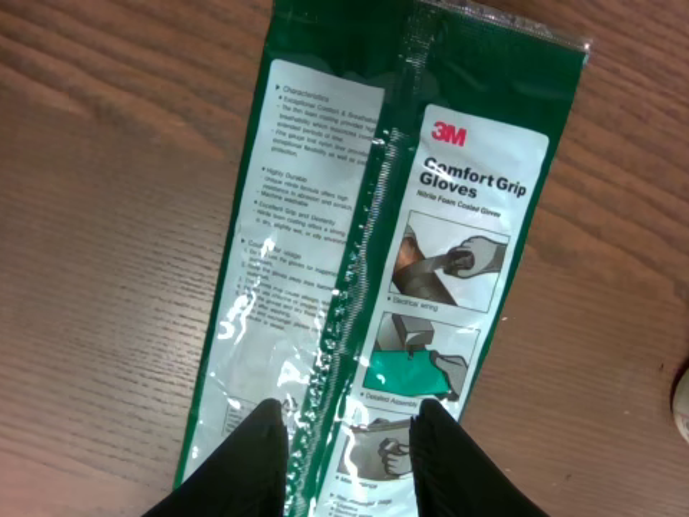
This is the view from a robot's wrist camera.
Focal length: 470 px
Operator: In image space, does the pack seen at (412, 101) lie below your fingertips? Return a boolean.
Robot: false
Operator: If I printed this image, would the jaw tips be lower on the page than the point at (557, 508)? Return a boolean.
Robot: false
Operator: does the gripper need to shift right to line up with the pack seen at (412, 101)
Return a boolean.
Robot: true
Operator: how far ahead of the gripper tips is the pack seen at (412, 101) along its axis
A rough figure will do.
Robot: 0.14 m
